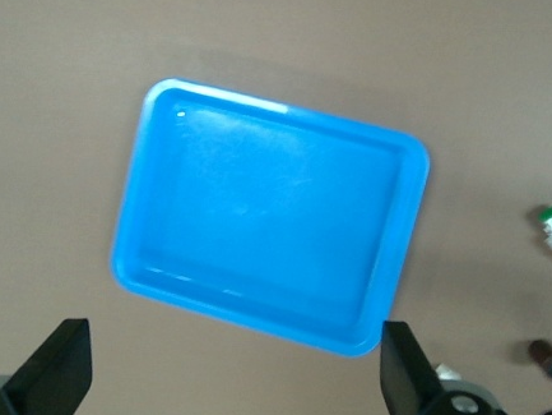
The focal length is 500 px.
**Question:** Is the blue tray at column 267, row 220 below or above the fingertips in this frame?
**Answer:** above

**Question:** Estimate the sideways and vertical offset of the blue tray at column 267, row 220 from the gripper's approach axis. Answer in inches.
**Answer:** right: 0.4 inches, down: 1.8 inches

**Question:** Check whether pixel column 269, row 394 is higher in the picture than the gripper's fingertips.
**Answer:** no

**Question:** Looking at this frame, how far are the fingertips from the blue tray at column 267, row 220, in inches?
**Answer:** 17.1 inches

